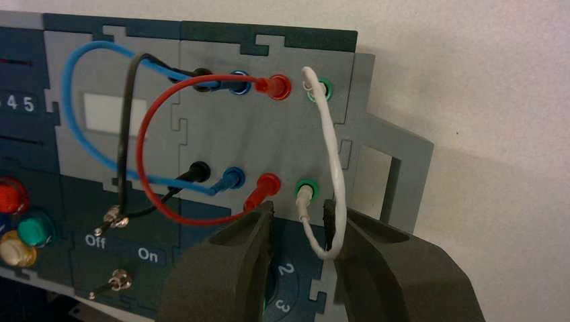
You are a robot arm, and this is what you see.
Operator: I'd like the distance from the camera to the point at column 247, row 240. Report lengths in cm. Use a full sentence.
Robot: From where the picture was taken, the point at column 247, row 240 is about 9.0 centimeters away.
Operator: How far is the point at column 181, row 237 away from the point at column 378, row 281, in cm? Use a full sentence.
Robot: The point at column 181, row 237 and the point at column 378, row 281 sit about 15.4 centimeters from each other.
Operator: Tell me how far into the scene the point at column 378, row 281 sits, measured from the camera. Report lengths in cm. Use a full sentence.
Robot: Looking through the camera, the point at column 378, row 281 is about 7.9 centimeters away.
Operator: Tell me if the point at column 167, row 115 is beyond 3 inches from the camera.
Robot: yes
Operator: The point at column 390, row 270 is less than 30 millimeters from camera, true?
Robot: no
